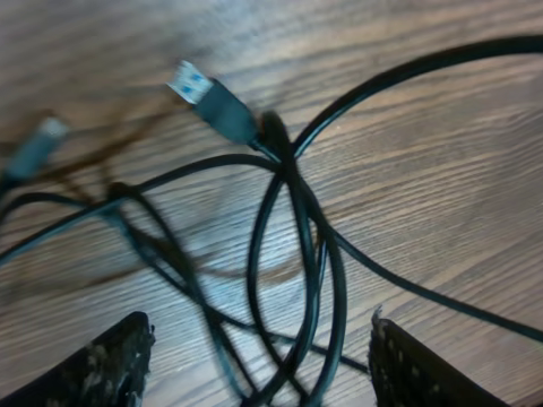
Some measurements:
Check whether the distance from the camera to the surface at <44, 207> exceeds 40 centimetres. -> No
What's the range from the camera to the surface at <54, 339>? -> Around 0.192 metres
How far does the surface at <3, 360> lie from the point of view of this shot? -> Around 0.189 metres
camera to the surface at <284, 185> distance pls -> Around 0.193 metres
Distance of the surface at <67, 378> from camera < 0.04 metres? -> No
